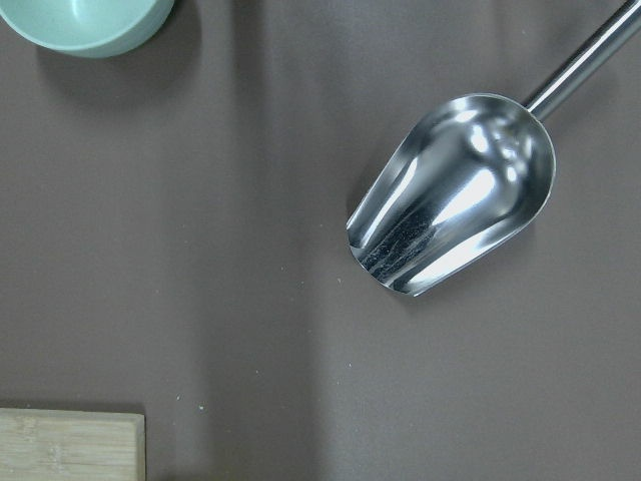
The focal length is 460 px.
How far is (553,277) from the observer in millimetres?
331

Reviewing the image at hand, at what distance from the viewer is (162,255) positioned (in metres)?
0.356

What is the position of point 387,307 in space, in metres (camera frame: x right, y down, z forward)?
(0.048, 0.050, 0.341)

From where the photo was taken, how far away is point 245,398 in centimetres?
34.9

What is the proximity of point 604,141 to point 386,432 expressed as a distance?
0.261m

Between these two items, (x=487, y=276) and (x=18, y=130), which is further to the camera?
(x=18, y=130)

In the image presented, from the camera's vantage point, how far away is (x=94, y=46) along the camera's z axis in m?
0.309

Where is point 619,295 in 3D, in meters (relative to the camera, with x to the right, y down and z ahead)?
(0.210, 0.040, 0.327)

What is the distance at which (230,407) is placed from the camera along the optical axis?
1.148ft

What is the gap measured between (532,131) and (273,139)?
7.03 inches

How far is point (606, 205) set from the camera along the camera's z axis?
12.92 inches

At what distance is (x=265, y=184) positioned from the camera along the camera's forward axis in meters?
0.350

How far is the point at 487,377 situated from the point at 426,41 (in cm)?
24.9

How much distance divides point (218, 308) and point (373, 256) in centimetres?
12.3

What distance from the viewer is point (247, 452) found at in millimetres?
348

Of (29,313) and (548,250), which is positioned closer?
(548,250)

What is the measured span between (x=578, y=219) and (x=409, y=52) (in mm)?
172

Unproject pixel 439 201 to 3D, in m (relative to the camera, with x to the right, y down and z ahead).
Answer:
(0.081, -0.026, 0.319)

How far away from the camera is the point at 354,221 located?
0.330m

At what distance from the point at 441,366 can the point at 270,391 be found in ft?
0.417

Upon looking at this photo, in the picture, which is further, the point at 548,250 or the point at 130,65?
the point at 130,65
